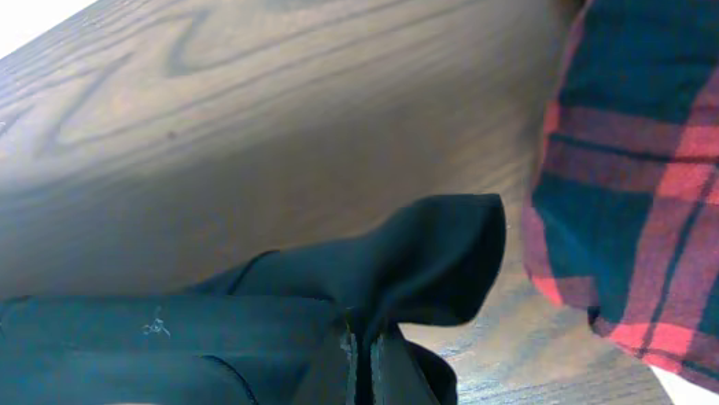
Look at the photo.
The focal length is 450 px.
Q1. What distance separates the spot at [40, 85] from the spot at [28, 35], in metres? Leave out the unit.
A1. 0.050

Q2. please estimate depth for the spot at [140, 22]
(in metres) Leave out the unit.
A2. 0.336

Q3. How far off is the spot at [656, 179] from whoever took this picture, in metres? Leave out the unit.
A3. 0.151

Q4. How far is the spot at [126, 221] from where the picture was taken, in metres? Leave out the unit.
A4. 0.317

